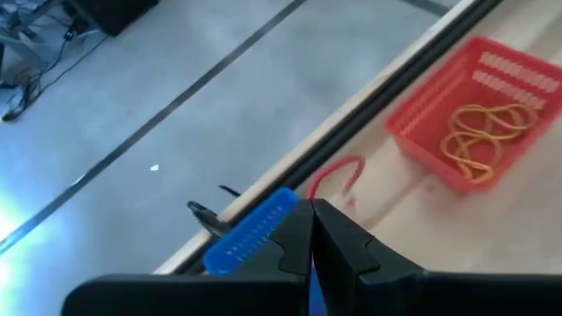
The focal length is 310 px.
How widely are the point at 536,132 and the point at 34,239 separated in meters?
2.214

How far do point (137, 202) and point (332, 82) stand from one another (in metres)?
1.195

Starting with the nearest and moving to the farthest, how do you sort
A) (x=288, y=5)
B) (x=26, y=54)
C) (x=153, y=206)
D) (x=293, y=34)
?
1. (x=153, y=206)
2. (x=293, y=34)
3. (x=288, y=5)
4. (x=26, y=54)

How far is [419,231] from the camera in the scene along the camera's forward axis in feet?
1.016

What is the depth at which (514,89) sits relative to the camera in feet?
1.074

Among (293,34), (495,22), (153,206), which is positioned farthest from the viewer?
(293,34)

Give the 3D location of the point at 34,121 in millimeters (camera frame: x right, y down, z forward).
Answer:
(-1792, -267, 2226)

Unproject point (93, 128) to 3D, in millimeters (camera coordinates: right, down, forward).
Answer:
(-1215, -190, 1990)

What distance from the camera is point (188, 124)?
175.4 cm

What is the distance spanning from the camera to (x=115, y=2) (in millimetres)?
2346

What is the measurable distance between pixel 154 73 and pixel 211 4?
26.84 inches

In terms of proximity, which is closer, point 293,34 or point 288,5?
point 293,34

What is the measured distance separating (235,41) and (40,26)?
6.570 feet

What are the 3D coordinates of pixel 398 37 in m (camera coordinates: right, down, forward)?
(0.614, -0.632, 1.589)

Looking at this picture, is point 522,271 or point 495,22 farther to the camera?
point 495,22

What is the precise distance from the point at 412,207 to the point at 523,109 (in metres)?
0.165

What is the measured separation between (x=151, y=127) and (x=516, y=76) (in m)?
1.829

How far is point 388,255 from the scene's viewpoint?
0.214 feet

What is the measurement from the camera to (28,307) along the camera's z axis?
1.513 m

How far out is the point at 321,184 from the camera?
366 millimetres

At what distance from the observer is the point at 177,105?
185.8cm

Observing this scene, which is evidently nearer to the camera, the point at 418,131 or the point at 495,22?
the point at 418,131

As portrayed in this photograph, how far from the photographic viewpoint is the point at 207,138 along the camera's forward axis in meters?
1.661
